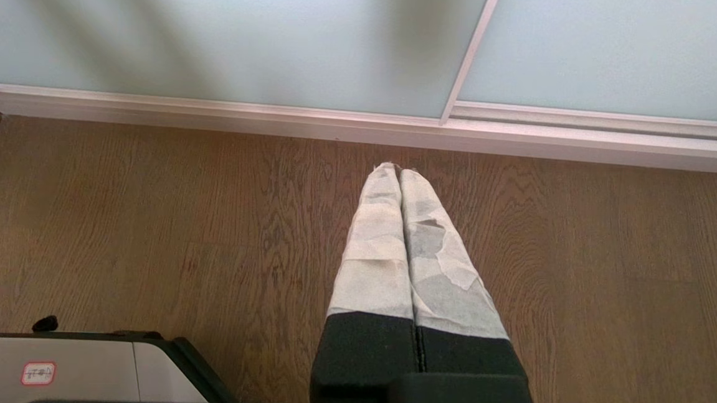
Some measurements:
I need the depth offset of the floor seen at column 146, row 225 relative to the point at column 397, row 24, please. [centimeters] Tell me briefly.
That's about 23.0 cm.

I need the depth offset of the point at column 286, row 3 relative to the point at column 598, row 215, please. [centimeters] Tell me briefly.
That's about -31.8 cm.

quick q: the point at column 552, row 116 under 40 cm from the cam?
No

